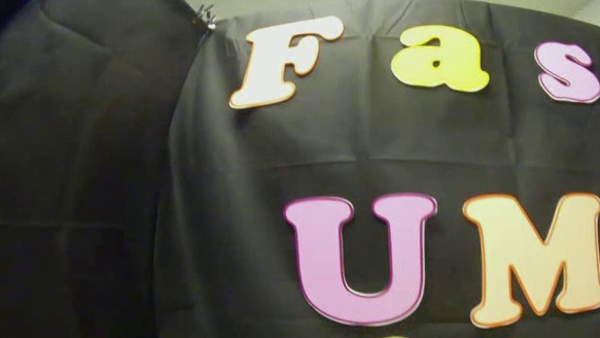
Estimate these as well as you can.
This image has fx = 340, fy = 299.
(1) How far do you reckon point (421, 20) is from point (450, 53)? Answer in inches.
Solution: Straight line: 6.0 in.
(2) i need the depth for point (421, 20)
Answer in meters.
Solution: It's 0.761 m away.
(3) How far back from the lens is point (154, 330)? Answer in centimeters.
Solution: Somewhere near 64.1 cm.
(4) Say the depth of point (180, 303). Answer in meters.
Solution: Somewhere near 0.666 m.
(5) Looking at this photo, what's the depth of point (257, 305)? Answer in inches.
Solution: I'd say 24.8 in.
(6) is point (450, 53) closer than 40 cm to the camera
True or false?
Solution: False
